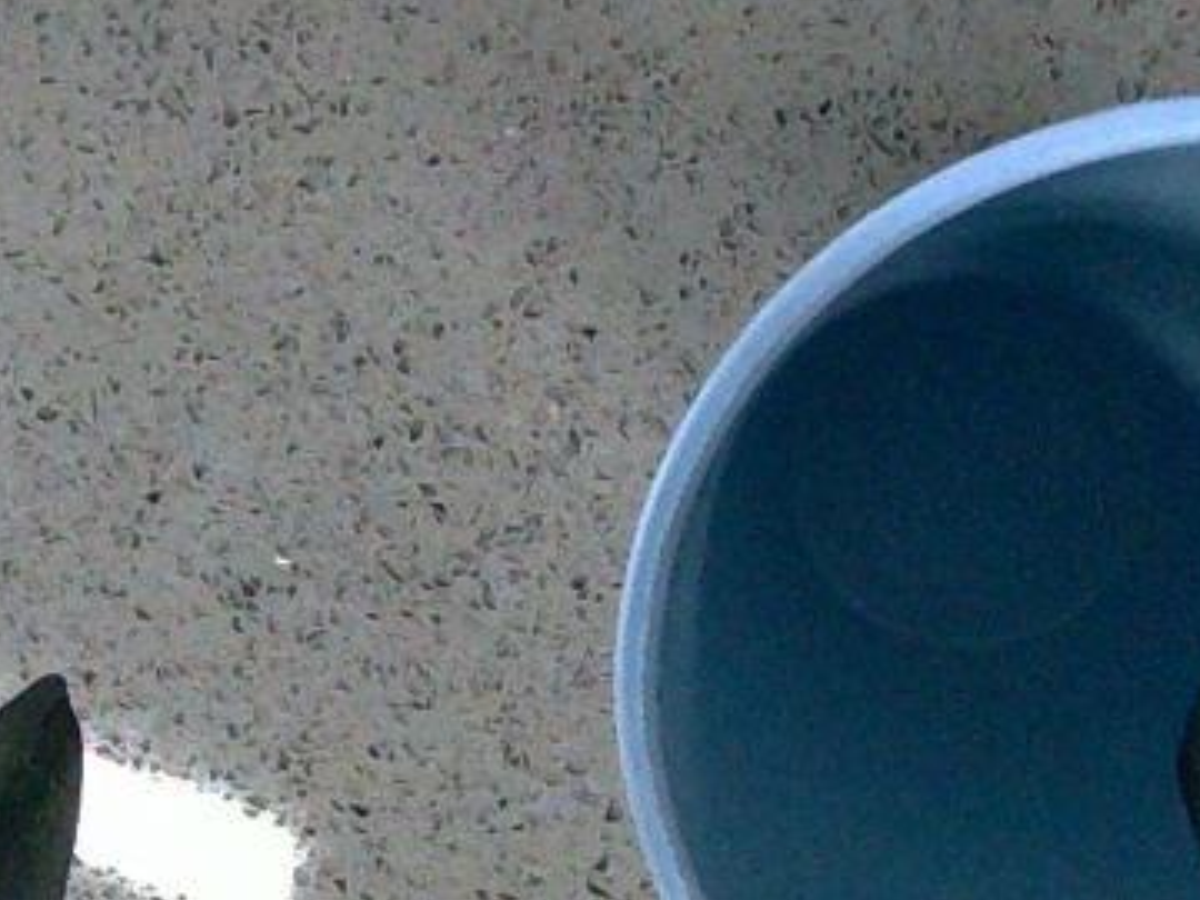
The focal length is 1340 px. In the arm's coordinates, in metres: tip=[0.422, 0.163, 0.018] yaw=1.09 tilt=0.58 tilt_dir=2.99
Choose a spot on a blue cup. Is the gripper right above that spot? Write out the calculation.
Blue cup: at (1171, 398)
Spot straight below the gripper: (608, 722)
Error right in the picture ≈ 0.064 m
Error up in the picture ≈ 0.031 m
Picture right, in the arm's axes = (cos(yaw), sin(yaw)) = (cos(1.09), sin(1.09)) = (0.462, 0.887)
Picture up, in the arm's axes = (-sin(yaw), cos(yaw)) = (-0.887, 0.462)
Move = error right × picture right + error up × picture up = 0.064 × (0.462, 0.887) + 0.031 × (-0.887, 0.462) = (0.002, 0.071) m
Goal = tip + move = (0.422, 0.163) + (0.002, 0.071) = (0.424, 0.234) m
Distance to move = √(0.002² + 0.071²) = 0.071 m
Lined up (within 0.02 m)? 0.071 ≥ 0.02, so no
